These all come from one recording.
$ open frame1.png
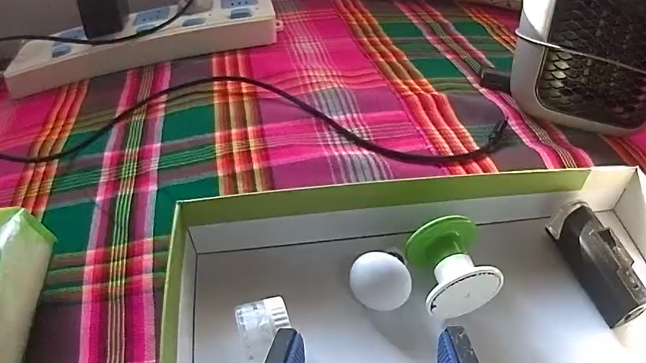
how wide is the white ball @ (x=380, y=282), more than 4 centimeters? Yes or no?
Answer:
no
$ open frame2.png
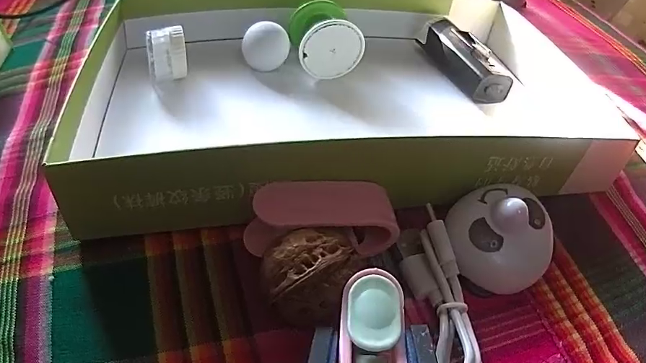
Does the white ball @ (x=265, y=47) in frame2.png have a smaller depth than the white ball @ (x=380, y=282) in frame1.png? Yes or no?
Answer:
no
